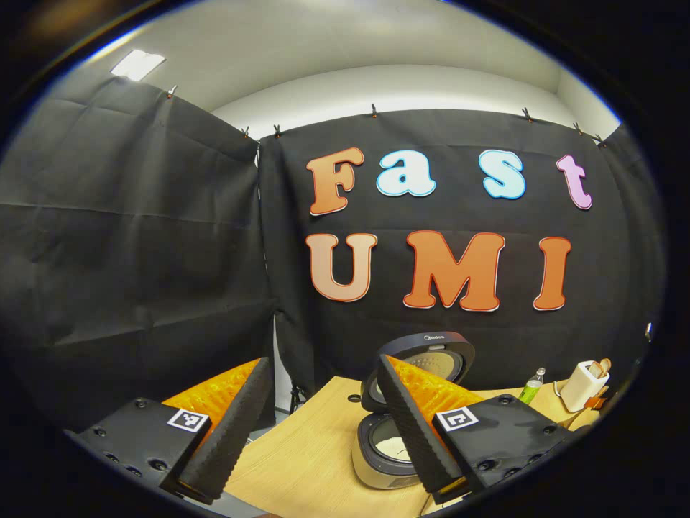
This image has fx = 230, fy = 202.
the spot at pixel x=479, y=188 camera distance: 720 mm.
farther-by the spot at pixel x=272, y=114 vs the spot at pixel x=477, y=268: 333 mm.
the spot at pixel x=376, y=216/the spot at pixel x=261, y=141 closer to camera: The spot at pixel x=376, y=216.
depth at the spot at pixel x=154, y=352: 468 mm.
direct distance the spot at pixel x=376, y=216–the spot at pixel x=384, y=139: 395 mm.
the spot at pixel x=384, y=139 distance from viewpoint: 858 mm.
